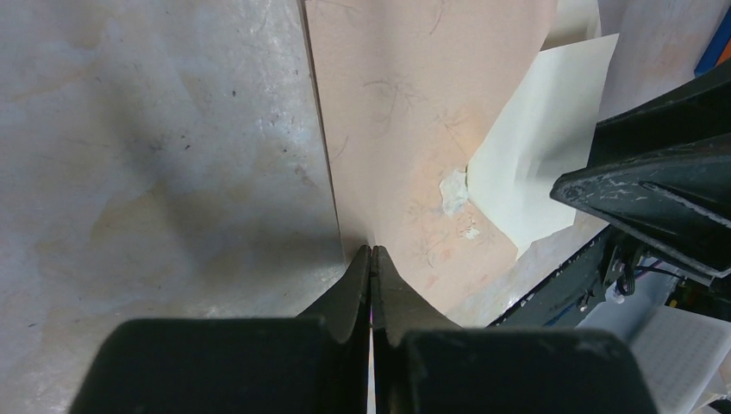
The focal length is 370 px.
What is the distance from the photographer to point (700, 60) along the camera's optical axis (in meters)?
0.30

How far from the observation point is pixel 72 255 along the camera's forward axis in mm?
90

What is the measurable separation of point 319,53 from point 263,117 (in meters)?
0.03

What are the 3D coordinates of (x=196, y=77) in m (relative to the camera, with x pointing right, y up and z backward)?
(-0.043, 0.032, -0.090)

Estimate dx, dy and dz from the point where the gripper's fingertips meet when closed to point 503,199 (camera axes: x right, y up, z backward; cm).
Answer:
(6.9, 2.3, -4.4)

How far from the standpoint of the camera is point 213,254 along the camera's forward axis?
0.11 metres

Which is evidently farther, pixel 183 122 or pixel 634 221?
pixel 634 221

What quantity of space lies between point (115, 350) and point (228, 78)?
78mm

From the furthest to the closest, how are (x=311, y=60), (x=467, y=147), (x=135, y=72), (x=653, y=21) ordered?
(x=653, y=21) → (x=467, y=147) → (x=311, y=60) → (x=135, y=72)

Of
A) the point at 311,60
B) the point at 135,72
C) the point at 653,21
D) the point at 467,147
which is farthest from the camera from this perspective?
the point at 653,21

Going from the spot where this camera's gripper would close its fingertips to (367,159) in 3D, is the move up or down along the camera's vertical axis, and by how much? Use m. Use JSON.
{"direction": "up", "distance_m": 0.036}

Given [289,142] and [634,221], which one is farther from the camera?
[634,221]

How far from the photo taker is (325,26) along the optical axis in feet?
0.34

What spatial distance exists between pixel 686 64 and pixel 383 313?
13.69 inches

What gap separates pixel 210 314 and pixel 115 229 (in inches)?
1.65

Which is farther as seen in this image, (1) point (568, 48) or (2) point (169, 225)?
(1) point (568, 48)

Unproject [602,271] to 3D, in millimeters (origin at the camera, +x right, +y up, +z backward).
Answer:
(227, -63, -364)

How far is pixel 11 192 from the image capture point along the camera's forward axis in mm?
78

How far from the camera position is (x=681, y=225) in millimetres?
169

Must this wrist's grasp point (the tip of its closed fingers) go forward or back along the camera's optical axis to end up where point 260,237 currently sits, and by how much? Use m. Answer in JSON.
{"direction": "back", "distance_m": 0.029}

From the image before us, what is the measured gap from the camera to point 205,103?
0.09 metres

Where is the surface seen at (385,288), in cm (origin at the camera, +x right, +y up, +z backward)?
(0.4, -2.2, -10.2)

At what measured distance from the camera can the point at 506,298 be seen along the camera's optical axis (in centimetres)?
26.2

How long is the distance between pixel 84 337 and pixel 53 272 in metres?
0.02

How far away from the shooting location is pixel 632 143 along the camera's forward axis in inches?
7.36

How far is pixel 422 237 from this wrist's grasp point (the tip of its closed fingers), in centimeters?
3.2

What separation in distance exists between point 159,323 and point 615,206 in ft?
0.63
